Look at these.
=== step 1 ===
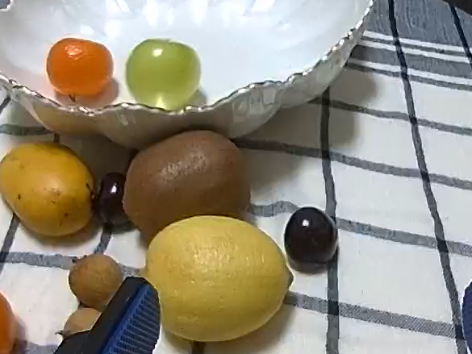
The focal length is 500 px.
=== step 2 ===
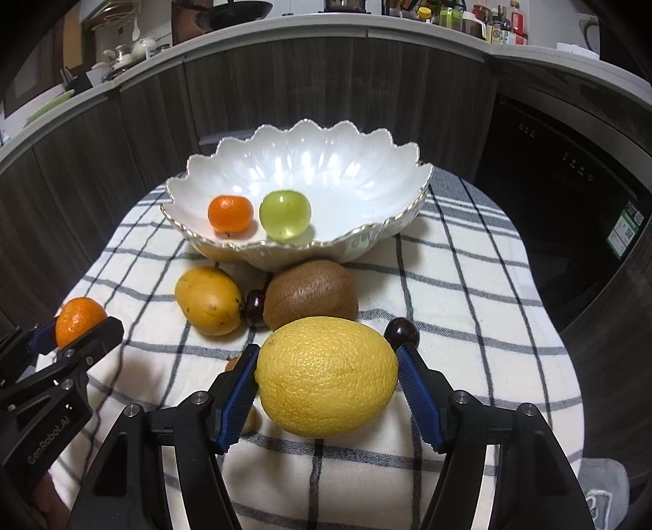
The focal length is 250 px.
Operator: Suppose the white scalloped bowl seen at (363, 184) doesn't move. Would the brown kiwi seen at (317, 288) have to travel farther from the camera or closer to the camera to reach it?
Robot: Farther
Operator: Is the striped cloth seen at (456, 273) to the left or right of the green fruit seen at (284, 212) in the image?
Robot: Right
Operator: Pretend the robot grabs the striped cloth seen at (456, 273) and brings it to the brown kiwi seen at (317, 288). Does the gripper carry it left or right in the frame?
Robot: Left
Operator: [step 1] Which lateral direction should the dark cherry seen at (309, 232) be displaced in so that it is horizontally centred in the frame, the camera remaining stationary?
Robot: Left
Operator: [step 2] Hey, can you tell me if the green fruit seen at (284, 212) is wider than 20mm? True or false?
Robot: True
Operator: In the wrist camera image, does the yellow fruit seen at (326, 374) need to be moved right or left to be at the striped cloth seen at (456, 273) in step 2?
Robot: Right
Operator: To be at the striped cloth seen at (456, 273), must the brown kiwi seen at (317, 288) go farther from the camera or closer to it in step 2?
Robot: Farther
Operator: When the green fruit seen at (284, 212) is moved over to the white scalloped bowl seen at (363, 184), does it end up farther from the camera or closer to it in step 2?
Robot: Farther
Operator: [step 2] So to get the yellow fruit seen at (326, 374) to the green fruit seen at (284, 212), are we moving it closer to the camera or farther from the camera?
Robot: Farther
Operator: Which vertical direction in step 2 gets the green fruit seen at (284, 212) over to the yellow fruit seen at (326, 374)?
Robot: Down
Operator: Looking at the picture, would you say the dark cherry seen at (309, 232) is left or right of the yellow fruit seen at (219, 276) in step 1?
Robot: Right
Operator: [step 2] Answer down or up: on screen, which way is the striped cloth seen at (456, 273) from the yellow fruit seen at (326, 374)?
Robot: Up
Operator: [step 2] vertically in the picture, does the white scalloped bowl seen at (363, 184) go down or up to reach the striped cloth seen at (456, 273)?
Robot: Down
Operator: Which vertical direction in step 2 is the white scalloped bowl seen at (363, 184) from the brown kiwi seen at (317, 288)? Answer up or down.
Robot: Up
